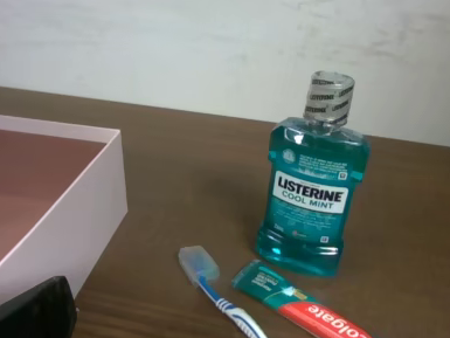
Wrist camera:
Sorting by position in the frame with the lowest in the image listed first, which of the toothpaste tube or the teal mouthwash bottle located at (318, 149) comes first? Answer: the toothpaste tube
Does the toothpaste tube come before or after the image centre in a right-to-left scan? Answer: before
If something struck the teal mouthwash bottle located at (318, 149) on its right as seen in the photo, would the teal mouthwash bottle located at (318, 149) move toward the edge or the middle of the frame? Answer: the middle
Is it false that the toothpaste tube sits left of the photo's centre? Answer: yes
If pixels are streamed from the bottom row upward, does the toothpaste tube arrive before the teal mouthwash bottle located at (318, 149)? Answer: yes
